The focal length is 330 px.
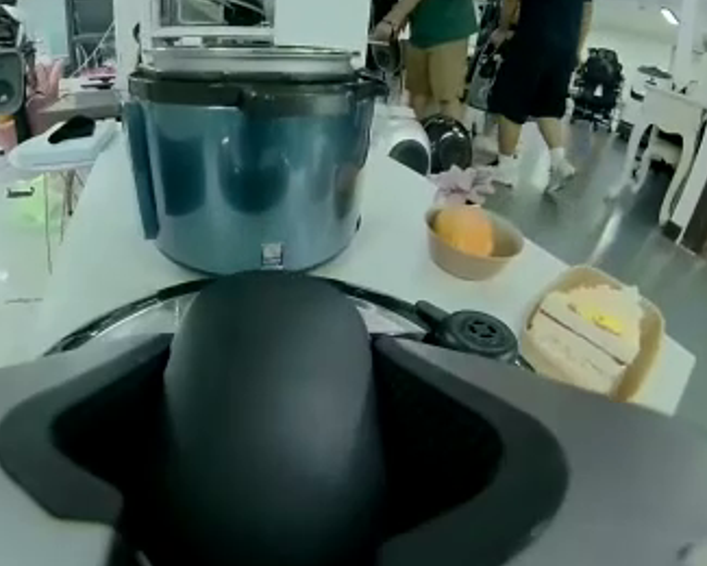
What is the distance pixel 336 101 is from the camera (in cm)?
18.9

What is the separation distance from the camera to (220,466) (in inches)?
3.10

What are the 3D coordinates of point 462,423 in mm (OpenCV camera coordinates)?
(27, 35, 85)

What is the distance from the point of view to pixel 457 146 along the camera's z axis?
1.420 metres

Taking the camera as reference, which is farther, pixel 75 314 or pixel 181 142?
pixel 75 314

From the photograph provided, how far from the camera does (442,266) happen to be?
38.5 cm

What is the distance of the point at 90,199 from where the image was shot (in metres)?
0.391

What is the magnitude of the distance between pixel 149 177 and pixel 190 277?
11.9 centimetres

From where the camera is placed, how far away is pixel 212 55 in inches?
7.00

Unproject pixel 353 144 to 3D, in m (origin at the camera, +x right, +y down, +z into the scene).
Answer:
(0.003, -0.114, 0.260)

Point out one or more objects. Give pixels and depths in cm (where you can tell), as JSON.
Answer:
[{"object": "orange fruit", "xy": [466, 229], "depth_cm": 36.6}, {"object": "sandwich", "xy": [597, 336]}, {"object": "open pressure cooker pot", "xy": [249, 160], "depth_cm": 21.8}]

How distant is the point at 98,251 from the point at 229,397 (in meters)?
0.351

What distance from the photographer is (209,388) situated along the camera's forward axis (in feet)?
0.293

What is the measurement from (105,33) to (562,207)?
647.6 cm

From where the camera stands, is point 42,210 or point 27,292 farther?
point 42,210

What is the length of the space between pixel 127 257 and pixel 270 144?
236mm

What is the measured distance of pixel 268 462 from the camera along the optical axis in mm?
81
